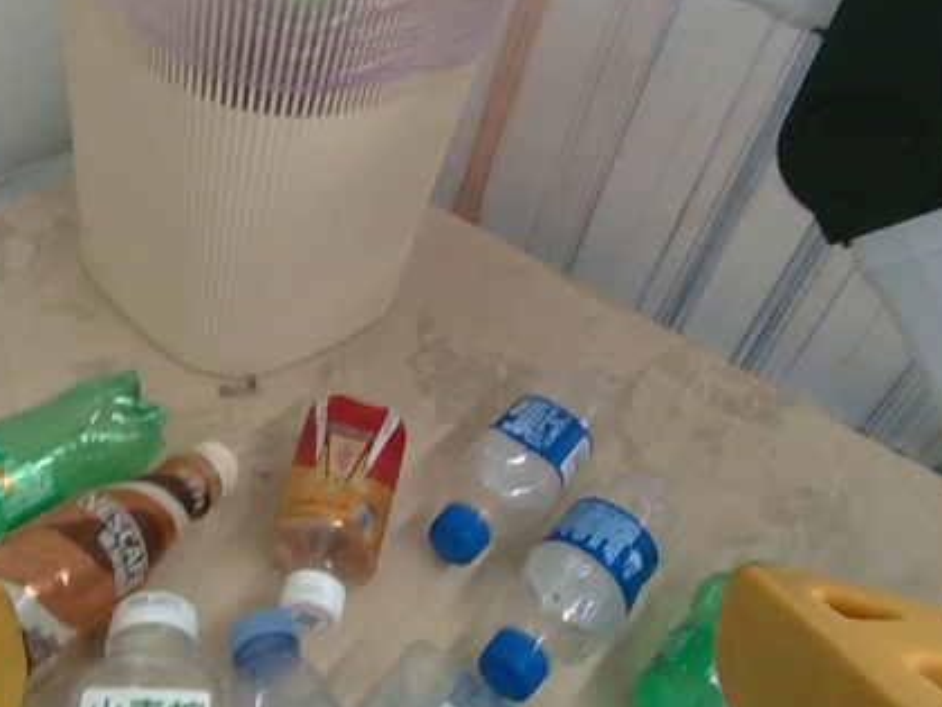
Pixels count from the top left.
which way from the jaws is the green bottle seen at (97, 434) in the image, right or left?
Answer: left
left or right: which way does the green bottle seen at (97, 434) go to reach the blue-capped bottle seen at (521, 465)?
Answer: right
